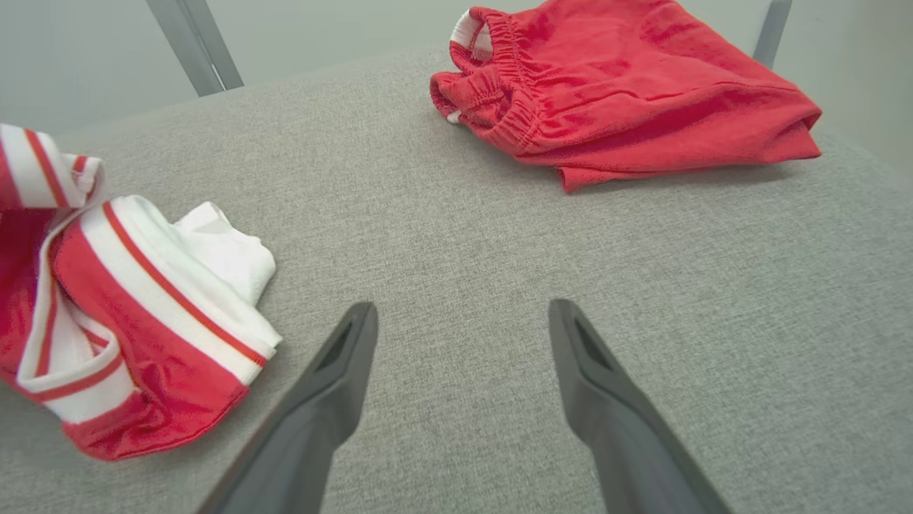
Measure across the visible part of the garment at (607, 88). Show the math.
Physical size ≈ 19.1 cm
Edges: (439, 109), (768, 69)
Size in pixels = sqrt((768 - 439)^2 + (109 - 69)^2) = 331 px
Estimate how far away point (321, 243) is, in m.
0.217
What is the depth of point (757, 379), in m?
0.159
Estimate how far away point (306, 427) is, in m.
0.075
